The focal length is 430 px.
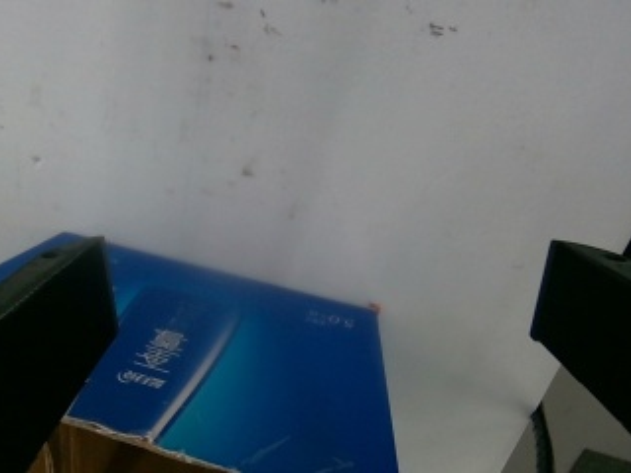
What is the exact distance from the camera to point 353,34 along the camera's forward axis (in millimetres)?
258

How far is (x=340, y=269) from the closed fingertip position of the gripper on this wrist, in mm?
201

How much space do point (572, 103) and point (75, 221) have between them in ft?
1.126

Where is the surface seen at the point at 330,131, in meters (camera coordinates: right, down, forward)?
(0.009, -0.068, 0.279)

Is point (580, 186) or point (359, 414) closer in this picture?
point (359, 414)

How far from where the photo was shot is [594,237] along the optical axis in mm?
298

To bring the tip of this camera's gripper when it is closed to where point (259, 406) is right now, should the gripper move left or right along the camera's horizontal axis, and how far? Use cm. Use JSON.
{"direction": "left", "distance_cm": 2.8}

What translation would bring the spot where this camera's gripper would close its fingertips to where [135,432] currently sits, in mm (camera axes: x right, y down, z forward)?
(-75, 74, 57)

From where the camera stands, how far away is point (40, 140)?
0.286 meters

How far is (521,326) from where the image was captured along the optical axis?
1.063ft

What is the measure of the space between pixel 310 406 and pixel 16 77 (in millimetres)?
282

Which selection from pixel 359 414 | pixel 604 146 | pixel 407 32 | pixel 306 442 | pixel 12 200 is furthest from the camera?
pixel 12 200

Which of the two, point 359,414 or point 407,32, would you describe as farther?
point 407,32

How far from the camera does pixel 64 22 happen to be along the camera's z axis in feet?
0.848

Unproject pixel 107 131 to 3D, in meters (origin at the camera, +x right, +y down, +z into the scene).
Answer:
(-0.143, -0.072, 0.282)

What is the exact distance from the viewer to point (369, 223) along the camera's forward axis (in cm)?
30.0

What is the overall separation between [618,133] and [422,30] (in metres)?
0.135

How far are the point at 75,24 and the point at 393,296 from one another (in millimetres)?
282

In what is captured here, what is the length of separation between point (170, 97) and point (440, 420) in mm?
324

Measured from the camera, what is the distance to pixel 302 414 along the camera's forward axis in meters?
0.209

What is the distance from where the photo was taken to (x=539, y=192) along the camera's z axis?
28.9 centimetres

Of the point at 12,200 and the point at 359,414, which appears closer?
the point at 359,414

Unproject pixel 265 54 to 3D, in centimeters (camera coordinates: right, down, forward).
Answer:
(-3.2, -11.3, 26.3)

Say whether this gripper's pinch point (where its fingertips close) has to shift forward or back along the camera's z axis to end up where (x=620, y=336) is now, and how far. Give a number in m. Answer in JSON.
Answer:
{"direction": "back", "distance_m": 0.035}

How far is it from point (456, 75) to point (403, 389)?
0.235 metres

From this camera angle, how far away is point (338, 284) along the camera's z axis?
0.318 m

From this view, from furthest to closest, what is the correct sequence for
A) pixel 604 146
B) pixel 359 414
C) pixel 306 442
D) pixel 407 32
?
1. pixel 604 146
2. pixel 407 32
3. pixel 359 414
4. pixel 306 442
